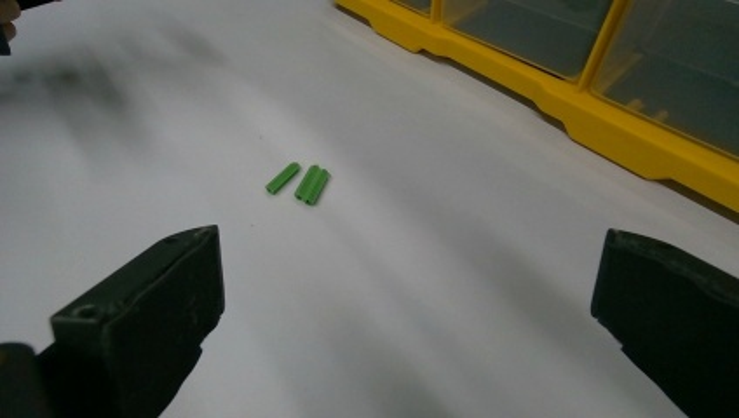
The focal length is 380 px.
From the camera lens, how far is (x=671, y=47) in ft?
0.592

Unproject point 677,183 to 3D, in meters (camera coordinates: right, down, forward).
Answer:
(0.171, -0.014, 0.208)

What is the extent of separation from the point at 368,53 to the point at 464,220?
182 millimetres

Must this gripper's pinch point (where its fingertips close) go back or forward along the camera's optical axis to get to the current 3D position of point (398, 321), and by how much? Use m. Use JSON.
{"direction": "forward", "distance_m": 0.061}

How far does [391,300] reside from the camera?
0.590 feet

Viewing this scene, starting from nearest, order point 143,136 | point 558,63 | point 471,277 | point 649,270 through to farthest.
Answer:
point 649,270 < point 471,277 < point 558,63 < point 143,136

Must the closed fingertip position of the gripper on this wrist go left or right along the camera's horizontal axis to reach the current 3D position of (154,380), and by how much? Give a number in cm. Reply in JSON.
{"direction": "left", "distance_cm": 4.5}

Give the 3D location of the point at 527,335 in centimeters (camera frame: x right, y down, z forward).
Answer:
(6.9, 5.5, 16.5)

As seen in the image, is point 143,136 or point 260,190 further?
point 143,136

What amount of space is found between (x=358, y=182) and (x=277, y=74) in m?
0.138

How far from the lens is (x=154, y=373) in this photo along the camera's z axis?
6.3 cm

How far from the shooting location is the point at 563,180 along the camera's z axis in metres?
0.216

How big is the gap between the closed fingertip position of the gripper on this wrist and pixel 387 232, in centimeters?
9.2

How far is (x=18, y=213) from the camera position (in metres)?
0.234

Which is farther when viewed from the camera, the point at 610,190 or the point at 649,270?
the point at 610,190

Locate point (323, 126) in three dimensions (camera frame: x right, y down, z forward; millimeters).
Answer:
(-31, -57, 262)

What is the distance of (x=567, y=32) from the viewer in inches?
8.47

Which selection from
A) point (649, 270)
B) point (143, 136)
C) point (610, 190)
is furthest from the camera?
point (143, 136)

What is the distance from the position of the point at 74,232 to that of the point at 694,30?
1.108ft

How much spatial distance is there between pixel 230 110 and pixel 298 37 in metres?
0.107

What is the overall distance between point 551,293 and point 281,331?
127 mm

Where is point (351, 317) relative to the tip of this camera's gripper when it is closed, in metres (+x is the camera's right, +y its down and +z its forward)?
(-0.017, 0.044, 0.064)

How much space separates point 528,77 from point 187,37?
0.307 meters

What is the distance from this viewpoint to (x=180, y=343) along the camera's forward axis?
0.070 m

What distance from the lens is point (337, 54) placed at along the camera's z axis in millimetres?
317

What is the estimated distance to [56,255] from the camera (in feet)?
0.695

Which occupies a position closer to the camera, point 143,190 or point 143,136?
point 143,190
